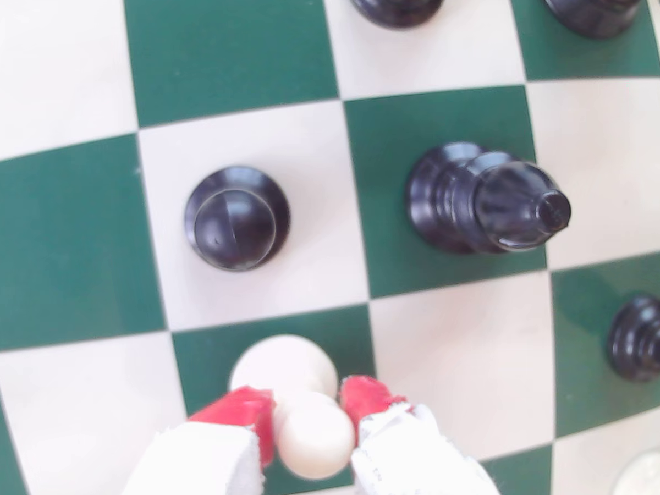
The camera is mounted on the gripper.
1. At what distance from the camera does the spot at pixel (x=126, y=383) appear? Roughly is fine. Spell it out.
One hundred twenty millimetres
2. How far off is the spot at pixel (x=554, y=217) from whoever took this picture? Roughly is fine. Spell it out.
Eighty-one millimetres
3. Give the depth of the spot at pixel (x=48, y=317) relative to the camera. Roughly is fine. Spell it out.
One hundred seventeen millimetres
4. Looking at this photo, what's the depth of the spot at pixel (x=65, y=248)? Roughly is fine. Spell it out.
One hundred sixteen millimetres
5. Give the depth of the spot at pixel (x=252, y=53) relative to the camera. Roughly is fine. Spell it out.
One hundred seventeen millimetres
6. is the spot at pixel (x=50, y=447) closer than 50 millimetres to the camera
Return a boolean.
False
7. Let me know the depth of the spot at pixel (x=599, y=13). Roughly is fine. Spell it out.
One hundred fifteen millimetres
